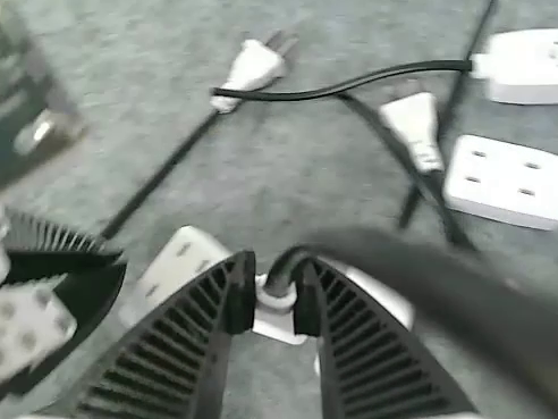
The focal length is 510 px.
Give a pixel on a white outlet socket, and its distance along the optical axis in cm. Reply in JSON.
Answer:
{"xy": [177, 257], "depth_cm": 22.4}

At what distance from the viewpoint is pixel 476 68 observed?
0.756ft

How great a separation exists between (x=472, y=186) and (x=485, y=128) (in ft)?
0.141

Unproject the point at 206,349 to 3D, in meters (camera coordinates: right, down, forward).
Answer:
(-0.013, 0.026, 0.097)

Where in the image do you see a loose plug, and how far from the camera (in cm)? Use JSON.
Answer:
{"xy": [248, 66], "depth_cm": 26.3}

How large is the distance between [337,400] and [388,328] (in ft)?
0.063

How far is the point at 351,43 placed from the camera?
269 mm

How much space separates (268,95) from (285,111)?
0.012 meters

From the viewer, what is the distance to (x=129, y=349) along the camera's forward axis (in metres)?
0.094

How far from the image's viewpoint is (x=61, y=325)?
0.528 feet

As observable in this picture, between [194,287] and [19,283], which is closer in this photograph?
[194,287]

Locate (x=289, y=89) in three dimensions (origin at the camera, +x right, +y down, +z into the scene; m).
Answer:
(0.006, -0.063, 0.267)

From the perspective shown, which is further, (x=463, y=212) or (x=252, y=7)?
(x=252, y=7)

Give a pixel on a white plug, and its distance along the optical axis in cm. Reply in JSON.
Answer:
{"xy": [273, 308], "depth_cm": 12.9}

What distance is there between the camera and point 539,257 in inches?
8.38

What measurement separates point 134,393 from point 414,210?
0.171 m

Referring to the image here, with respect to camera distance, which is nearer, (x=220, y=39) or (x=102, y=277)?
(x=102, y=277)

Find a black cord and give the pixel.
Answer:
(424, 273)

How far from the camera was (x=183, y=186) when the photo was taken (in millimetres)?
260

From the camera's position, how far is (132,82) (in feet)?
0.950

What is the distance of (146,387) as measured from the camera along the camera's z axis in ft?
0.286
